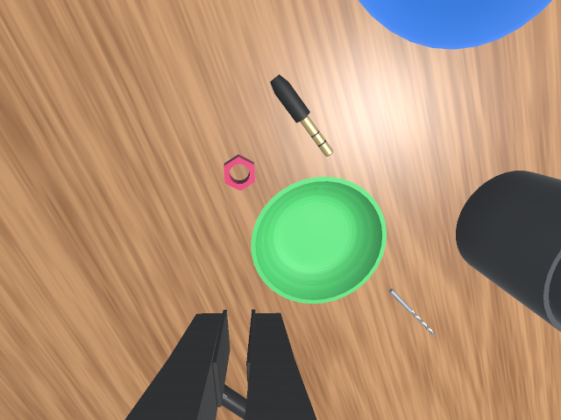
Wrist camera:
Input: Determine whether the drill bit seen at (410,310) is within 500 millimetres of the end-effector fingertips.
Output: Yes
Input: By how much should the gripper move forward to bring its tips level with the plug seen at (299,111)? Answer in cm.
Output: 15.0 centimetres in the pointing direction.
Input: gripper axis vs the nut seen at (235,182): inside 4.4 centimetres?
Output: Yes
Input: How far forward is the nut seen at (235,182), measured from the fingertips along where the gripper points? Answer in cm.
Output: 14.3 centimetres along the approach axis.
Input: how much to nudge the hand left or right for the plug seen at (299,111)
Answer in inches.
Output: It's 0.9 inches right.
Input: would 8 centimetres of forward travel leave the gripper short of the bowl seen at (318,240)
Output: Yes
